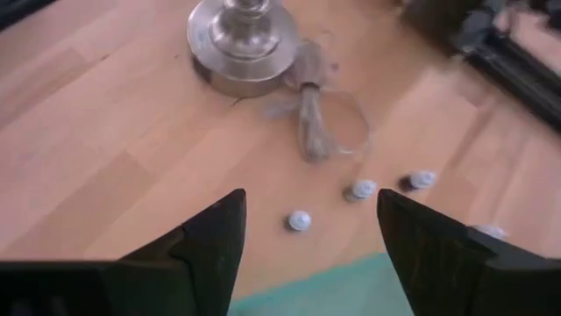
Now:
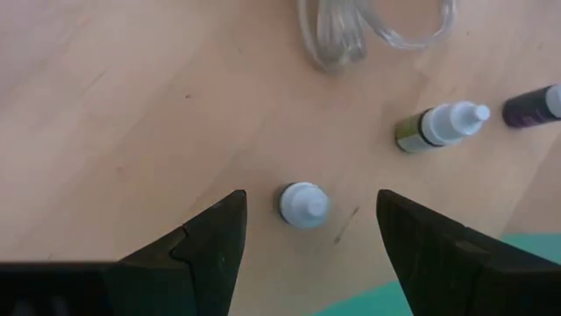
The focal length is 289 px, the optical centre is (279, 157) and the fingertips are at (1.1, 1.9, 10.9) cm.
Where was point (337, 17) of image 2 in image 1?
[316, 138]
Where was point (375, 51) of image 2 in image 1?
[333, 154]
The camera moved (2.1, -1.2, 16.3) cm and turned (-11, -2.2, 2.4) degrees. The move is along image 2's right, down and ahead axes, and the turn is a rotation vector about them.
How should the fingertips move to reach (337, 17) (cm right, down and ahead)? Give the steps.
Match in image 1: (316, 138)
Lens distortion: small
Corrected for the turn = (316, 138) rotated by (11, 2.2, -2.4) degrees = (327, 79)
Shift in y = 79 - 17 = 62 px
Pixels from centre = 79 - 157 = -78 px
Depth = (focal length * move down - pixels from centre * move ahead) / shift = (289 * (-1.2) - (-78) * 16.3) / 62 = (-346.8 - (-1271.4)) / 62 = 924.6 / 62 = 14.9 cm
Right of the camera = (x - centre x) * depth / focal length = (337 - 279) * 14.9 / 289 = 3.0 cm
Down from the camera = (y - centre y) * depth / focal length = (17 - 157) * 14.9 / 289 = -7.2 cm
Offset = (right, down, depth) - fingertips = (3.0, -7.2, 14.9) - (1.1, 1.9, 10.9) = (1.9, -9.1, 4.0) cm
Between the fingers? no
